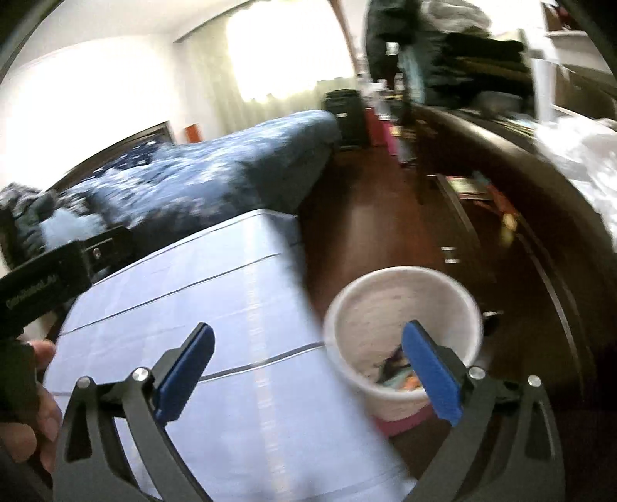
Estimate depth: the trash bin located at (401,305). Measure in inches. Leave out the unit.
16.5
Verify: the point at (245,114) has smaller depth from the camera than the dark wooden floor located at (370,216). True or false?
False
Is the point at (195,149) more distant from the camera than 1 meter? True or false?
True
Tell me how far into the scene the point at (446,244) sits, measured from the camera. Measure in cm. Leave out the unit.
76.4
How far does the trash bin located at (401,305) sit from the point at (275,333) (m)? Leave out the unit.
0.279
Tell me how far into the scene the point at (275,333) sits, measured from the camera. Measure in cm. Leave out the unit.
23.6
